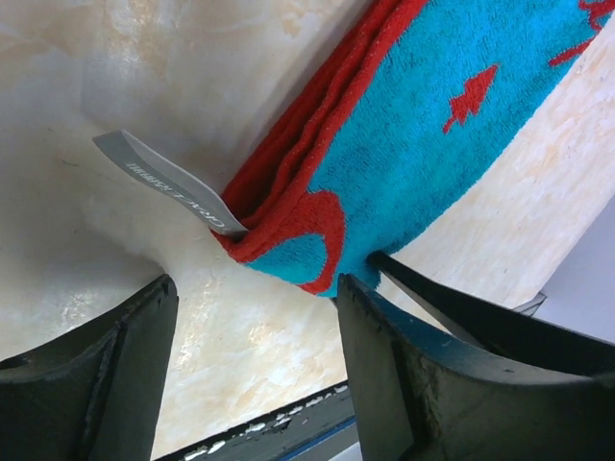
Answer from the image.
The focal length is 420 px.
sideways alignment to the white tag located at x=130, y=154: 33 mm left
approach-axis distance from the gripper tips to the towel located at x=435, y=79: 67 mm
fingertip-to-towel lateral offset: 70 mm right
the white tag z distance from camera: 109 mm
